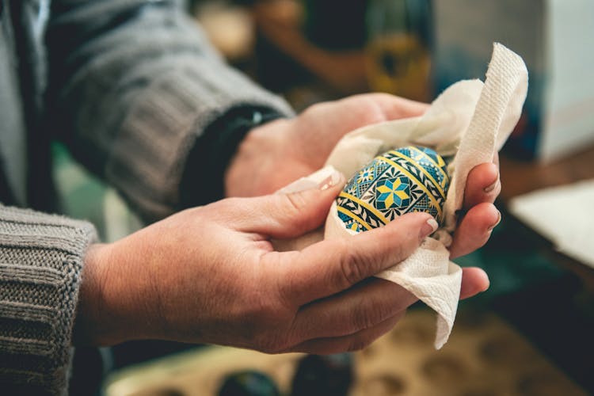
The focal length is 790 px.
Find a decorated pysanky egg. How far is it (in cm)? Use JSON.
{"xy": [394, 188], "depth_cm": 38.4}
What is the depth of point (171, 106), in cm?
51.9
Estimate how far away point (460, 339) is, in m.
0.536
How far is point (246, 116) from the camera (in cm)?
51.5
